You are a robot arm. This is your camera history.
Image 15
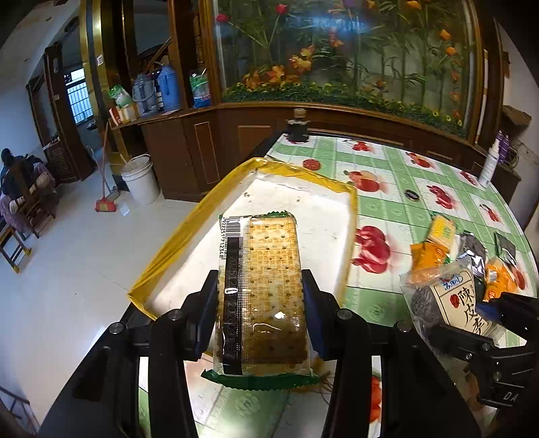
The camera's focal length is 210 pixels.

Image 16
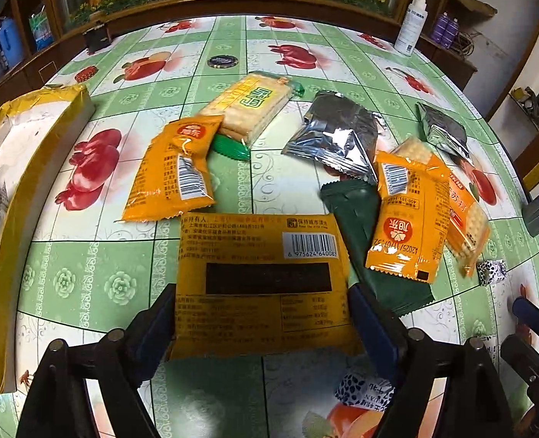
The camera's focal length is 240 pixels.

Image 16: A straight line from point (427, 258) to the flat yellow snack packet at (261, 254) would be 9.7 cm long.
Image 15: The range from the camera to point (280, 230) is 12.5 cm.
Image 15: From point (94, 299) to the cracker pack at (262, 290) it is 147.5 cm.
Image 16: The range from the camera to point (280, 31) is 32.3 cm.
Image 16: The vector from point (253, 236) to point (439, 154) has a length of 22.5 cm.
